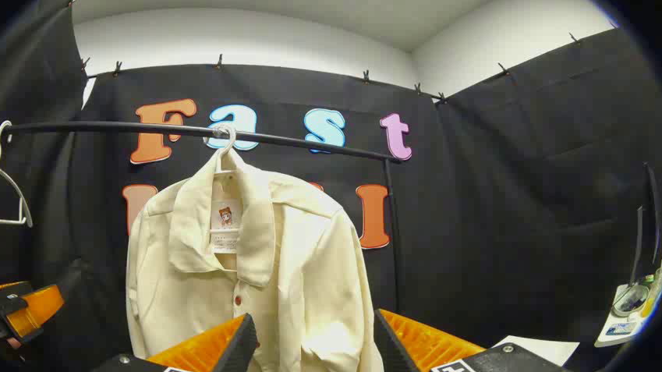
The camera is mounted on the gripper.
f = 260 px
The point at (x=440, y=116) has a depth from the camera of 1555 millimeters.
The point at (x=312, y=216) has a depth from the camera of 335 millimeters.
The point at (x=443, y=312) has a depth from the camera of 1139 millimeters.
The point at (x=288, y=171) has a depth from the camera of 1041 millimeters.
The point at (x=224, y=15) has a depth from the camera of 1530 millimeters.
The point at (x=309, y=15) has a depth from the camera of 1960 millimeters.
